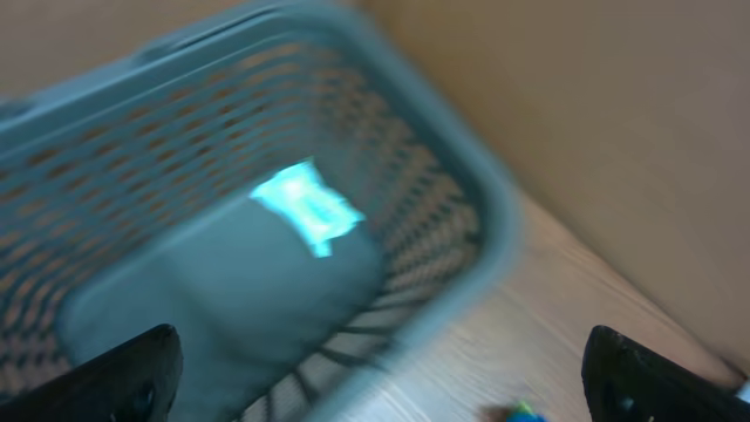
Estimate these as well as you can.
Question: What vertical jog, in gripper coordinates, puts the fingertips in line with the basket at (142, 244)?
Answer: 159 millimetres down

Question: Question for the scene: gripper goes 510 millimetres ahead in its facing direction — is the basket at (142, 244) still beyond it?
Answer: nope

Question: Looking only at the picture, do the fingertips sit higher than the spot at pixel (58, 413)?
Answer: yep

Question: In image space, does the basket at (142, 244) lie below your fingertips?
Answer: nope

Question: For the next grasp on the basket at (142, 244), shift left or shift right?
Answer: left

